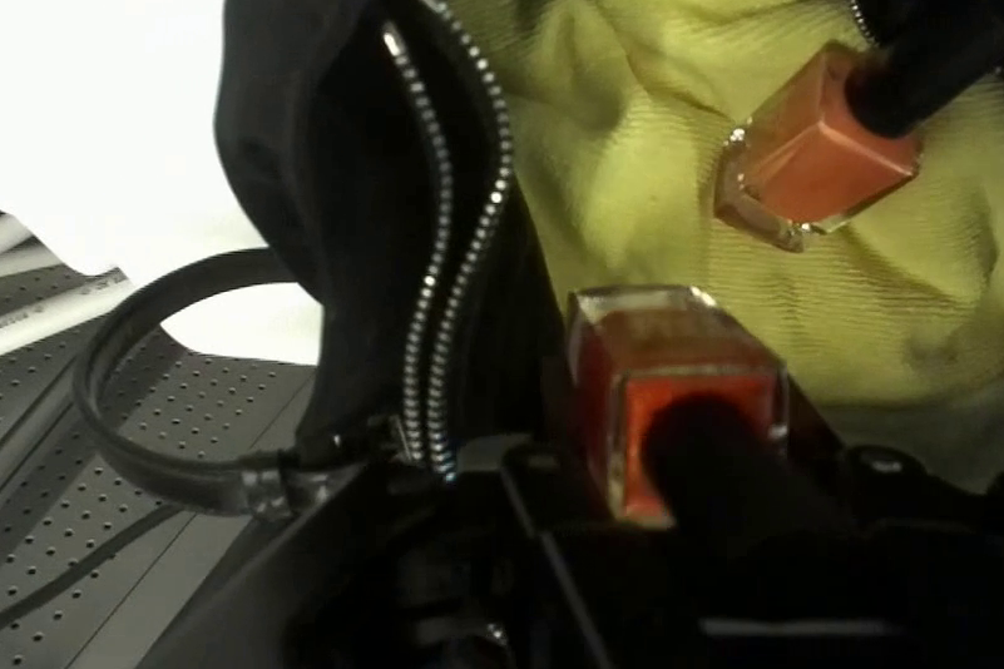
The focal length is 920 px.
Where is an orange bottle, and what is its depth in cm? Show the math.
Pixel: (824, 153)
Endpoints: (823, 47), (919, 151)
Span in pixels = √((919 − 823)² + (151 − 47)²) = 142 px
True span ≈ 3.0 cm
Depth = focal length × true span ÷ span in pixels = 920 × 3.0 ÷ 142 = 19.4 cm
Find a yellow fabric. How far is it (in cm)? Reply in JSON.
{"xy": [656, 109], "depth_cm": 23.0}
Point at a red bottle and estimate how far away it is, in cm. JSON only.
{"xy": [687, 399], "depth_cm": 14.3}
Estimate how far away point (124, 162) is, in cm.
36.4
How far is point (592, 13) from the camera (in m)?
0.231
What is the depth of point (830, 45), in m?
0.202
